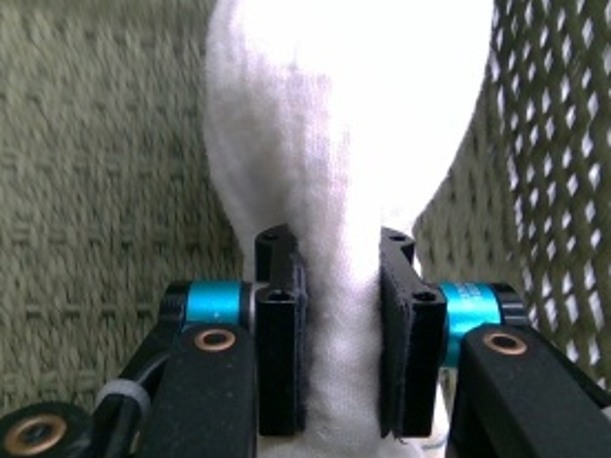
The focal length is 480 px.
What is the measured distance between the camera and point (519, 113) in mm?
213

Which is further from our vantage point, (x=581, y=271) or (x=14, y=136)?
(x=581, y=271)

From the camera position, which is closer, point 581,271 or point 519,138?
point 581,271

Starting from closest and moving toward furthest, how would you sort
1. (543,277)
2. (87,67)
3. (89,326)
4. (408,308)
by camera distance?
(408,308) → (89,326) → (87,67) → (543,277)

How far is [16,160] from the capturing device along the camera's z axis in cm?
14.7

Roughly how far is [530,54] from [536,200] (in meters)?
0.063

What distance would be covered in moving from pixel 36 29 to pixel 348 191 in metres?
0.134

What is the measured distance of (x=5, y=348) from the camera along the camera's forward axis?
0.433 ft

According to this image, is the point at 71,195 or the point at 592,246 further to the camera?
the point at 592,246

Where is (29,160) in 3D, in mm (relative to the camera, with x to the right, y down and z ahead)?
(-87, -22, 149)

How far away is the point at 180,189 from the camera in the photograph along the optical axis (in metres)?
0.164

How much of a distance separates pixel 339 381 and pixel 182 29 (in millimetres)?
148

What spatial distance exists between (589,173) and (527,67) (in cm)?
6.0

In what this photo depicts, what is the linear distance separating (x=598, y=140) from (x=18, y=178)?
7.74 inches

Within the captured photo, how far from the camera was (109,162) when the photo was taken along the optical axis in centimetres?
15.7

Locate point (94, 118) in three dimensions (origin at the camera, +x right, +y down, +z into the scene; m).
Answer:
(-0.071, -0.037, 0.160)

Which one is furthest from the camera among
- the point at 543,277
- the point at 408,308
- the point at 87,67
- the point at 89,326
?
the point at 543,277

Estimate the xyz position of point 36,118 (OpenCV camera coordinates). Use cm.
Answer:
(-8.8, -3.6, 15.3)

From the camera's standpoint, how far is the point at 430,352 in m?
0.082

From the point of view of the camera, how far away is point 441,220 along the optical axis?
0.197 m

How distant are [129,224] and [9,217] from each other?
35 mm

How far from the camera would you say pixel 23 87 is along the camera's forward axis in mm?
154

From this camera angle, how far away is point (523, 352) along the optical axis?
0.228ft
